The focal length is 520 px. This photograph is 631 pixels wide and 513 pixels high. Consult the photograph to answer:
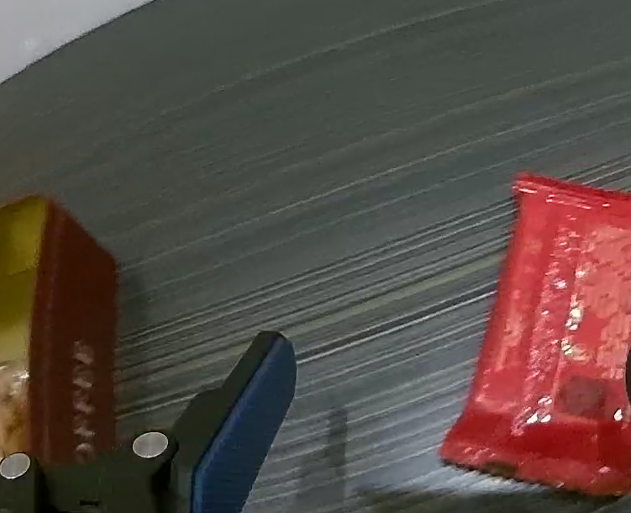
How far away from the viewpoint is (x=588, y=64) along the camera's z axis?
0.212 meters

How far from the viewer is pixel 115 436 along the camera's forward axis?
193 mm

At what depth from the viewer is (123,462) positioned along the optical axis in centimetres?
7.8

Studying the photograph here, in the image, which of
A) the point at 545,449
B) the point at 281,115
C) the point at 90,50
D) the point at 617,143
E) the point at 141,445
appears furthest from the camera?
the point at 90,50

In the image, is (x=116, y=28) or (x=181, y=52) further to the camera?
(x=116, y=28)

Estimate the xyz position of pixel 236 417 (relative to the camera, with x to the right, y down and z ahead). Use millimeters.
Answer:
(-15, 29, 90)

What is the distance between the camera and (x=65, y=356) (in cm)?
17.9

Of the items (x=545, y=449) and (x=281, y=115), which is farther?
(x=281, y=115)

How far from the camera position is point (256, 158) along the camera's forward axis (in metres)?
0.241

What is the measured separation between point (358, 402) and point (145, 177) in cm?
16.1

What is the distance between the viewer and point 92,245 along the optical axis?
0.719ft

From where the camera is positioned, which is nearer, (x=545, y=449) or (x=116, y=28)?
(x=545, y=449)

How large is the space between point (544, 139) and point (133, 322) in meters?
0.195

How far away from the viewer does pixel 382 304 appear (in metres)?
0.186

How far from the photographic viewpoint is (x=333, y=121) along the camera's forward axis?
0.238 meters

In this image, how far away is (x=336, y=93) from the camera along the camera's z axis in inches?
9.74

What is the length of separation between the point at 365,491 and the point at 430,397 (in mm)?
39

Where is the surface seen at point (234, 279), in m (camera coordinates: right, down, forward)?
(-0.033, 0.010, 0.211)

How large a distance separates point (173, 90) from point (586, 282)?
24.7 cm

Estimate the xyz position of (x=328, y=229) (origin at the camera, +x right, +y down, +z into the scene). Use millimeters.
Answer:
(5, -11, 209)

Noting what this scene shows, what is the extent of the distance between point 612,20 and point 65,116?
1.137ft

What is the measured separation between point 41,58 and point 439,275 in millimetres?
389

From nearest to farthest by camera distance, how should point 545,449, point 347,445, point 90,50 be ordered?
point 545,449 → point 347,445 → point 90,50
